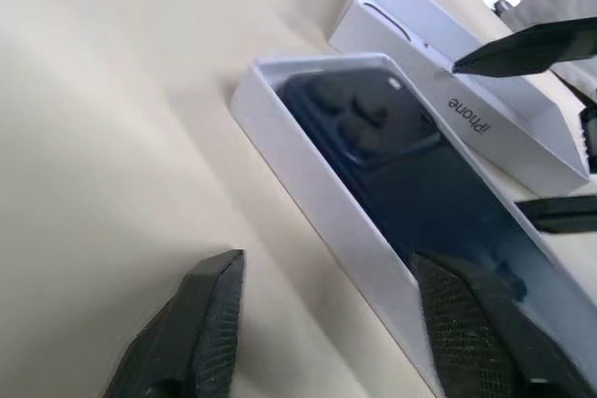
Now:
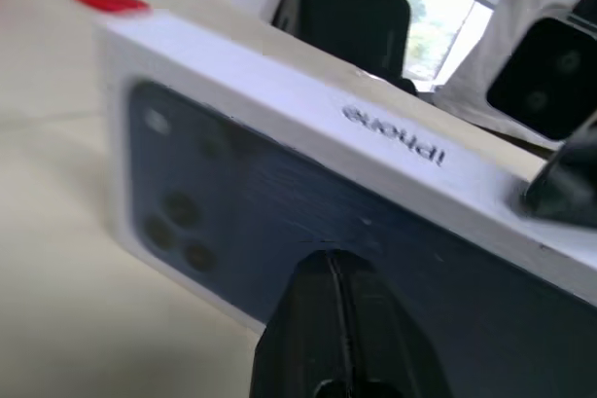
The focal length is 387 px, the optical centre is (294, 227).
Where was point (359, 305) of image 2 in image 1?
on the gripper
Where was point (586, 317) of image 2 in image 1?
on the gripper
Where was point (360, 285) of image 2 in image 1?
on the gripper
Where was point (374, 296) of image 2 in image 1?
on the gripper
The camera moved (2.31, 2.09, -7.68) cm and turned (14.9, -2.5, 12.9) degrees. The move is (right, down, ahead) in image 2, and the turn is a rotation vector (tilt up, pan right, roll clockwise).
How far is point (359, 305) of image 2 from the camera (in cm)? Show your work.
Match in image 1: it moves with the camera, so can't triangulate
Depth by eye ≈ 6.8 cm
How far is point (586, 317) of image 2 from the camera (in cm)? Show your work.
Match in image 1: it moves with the camera, so can't triangulate
Depth by eye ≈ 9.0 cm
